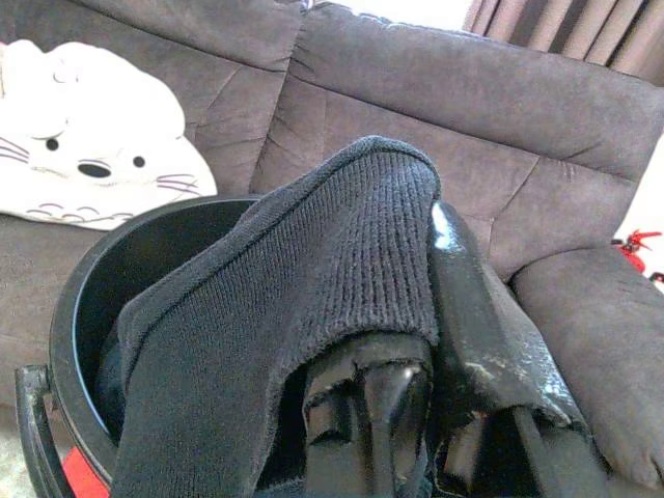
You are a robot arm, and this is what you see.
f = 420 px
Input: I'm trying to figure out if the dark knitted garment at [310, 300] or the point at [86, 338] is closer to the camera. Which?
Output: the dark knitted garment at [310, 300]
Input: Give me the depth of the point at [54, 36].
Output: about 0.925 metres
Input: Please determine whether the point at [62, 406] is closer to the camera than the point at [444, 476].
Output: no
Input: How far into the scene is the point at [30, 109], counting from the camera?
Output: about 0.612 metres
